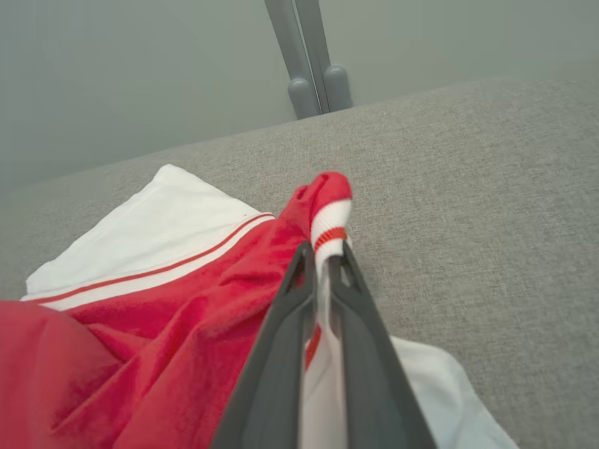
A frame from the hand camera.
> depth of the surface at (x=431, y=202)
Roughly 16.9cm.
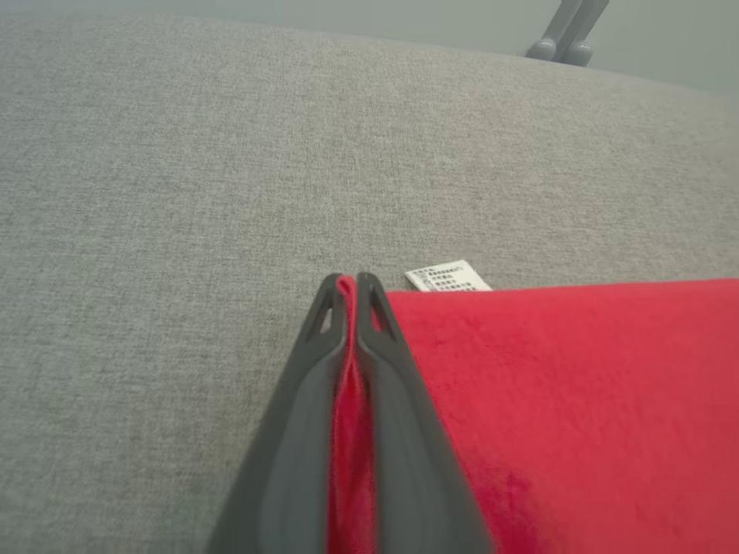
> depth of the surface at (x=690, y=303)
Roughly 15.1cm.
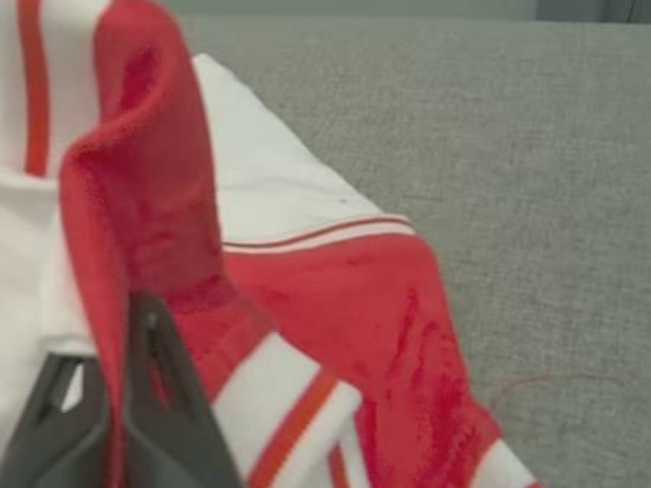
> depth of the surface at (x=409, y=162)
Roughly 23.8cm.
